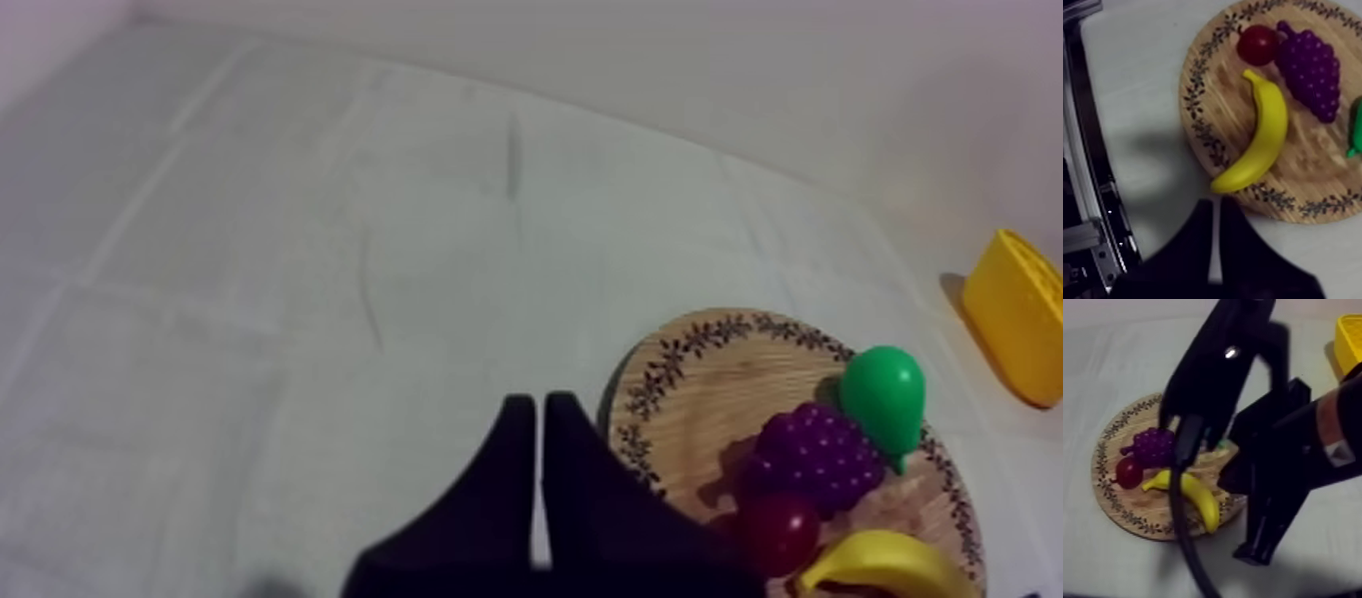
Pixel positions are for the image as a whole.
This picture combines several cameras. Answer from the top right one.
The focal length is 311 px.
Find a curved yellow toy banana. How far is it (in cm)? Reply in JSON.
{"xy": [1264, 131], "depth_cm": 31.4}
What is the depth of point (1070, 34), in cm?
36.6
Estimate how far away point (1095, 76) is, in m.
0.348
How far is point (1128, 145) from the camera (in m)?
0.338
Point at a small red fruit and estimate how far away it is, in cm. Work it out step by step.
Pixel: (1257, 44)
Endpoints: (1239, 40), (1276, 51)
Size in the image = sqrt((1276 - 1239)^2 + (51 - 40)^2) = 39 px
Physical size ≈ 4.5 cm
Depth = focal length * physical size / size in the image = 311 * 4.5 / 39 = 35.9 cm
